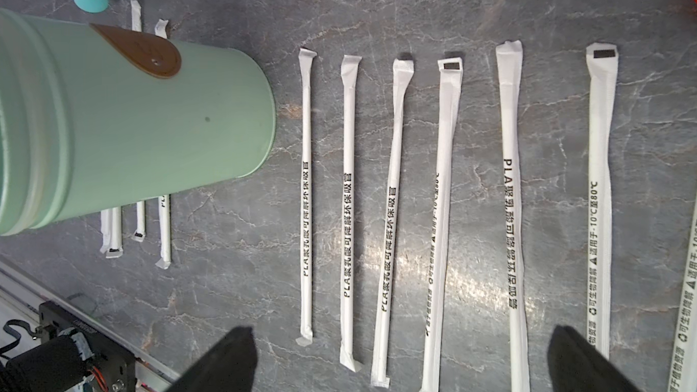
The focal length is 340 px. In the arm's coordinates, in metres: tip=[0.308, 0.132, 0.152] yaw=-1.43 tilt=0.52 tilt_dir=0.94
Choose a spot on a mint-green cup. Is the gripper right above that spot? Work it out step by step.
Mint-green cup: at (53, 133)
Where the gripper would land: (481, 215)
Error right in the picture ≈ -0.173 m
Error up in the picture ≈ 0.051 m
Picture right, in the arm's axes = (cos(yaw), sin(yaw)) = (cos(-1.43), sin(-1.43)) = (0.140, -0.990)
Picture up, in the arm's axes = (-sin(yaw), cos(yaw)) = (0.990, 0.140)
Move = error right · picture right + error up · picture up = -0.173 · (0.140, -0.990) + 0.051 · (0.990, 0.140) = (0.026, 0.178) m
Goal = tip + move = (0.308, 0.132) + (0.026, 0.178) = (0.334, 0.310) m
Distance to move = √(0.026² + 0.178²) = 0.180 m
Lined up (within 0.02 m)? 0.180 ≥ 0.02, so no
